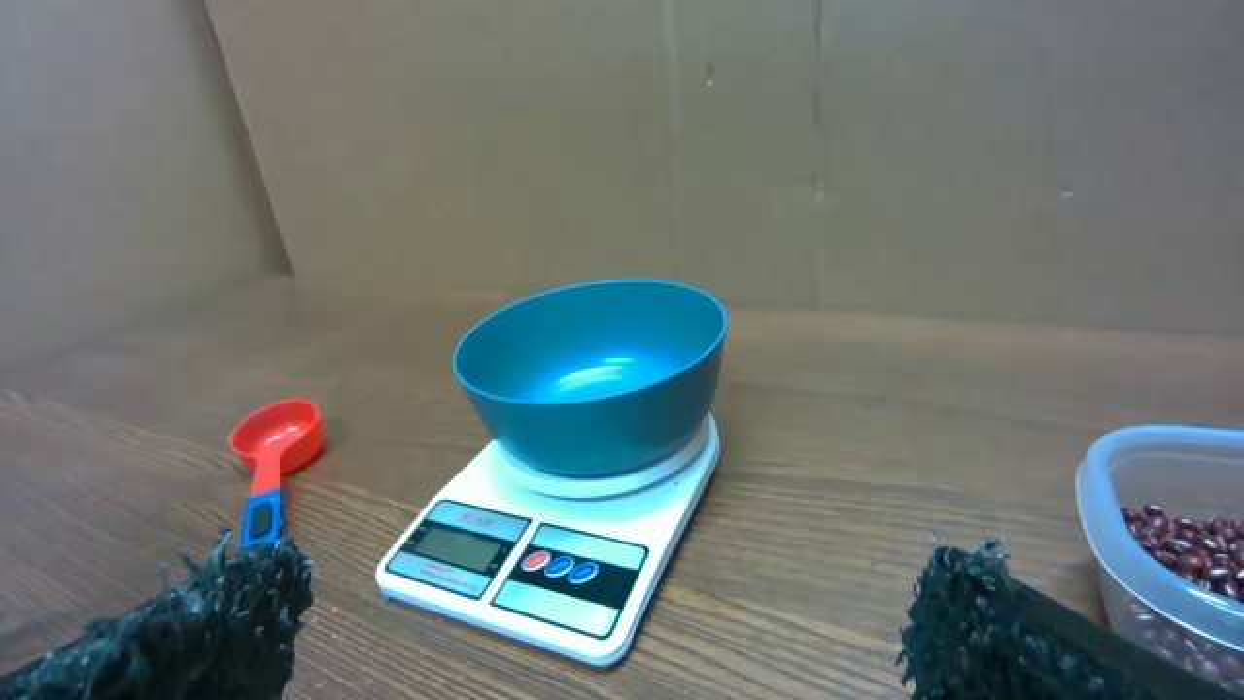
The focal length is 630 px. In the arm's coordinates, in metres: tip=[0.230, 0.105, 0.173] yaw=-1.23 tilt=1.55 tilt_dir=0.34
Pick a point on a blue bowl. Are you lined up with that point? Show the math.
Blue bowl: at (589, 374)
Where the gripper would land if lowered vertically: below the picture
Offset right in the picture: about -0.040 m
Offset up in the picture: about 0.340 m
Picture right, in the arm's axes = (cos(yaw), sin(yaw)) = (cos(-1.23), sin(-1.23)) = (0.334, -0.942)
Picture up, in the arm's axes = (-sin(yaw), cos(yaw)) = (0.942, 0.334)
Move = offset right * picture right + offset up * picture up = -0.040 * (0.334, -0.942) + 0.340 * (0.942, 0.334) = (0.307, 0.151) m
Goal = tip + move = (0.230, 0.105) + (0.307, 0.151) = (0.537, 0.256) m
Length of the move = sqrt(0.307^2 + 0.151^2) = 0.342 m
Lined up (within 0.02 m)? 0.342 >= 0.02, so no
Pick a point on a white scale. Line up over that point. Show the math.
White scale: at (519, 555)
Where the gripper would land if lowered vertically: below the picture
Offset right in the picture: about -0.075 m
Offset up in the picture: about 0.187 m
Picture right, in the arm's axes = (cos(yaw), sin(yaw)) = (cos(-1.23), sin(-1.23)) = (0.334, -0.942)
Picture up, in the arm's axes = (-sin(yaw), cos(yaw)) = (0.942, 0.334)
Move = offset right * picture right + offset up * picture up = -0.075 * (0.334, -0.942) + 0.187 * (0.942, 0.334) = (0.151, 0.133) m
Goal = tip + move = (0.230, 0.105) + (0.151, 0.133) = (0.381, 0.238) m
Length of the move = sqrt(0.151^2 + 0.133^2) = 0.201 m
Already lined up (within 0.02 m)? 0.201 >= 0.02, so no
